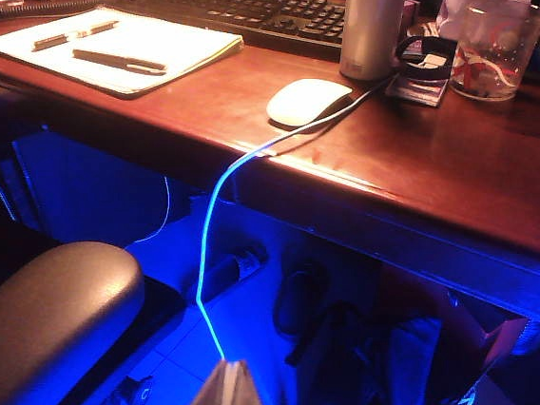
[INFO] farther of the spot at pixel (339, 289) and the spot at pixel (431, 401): the spot at pixel (339, 289)
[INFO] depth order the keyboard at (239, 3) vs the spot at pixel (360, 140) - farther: the keyboard at (239, 3)
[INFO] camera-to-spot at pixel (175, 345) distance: 1108mm
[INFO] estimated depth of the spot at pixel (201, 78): 522mm
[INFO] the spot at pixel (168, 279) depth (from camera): 1260mm
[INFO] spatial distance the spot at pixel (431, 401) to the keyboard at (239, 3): 714mm
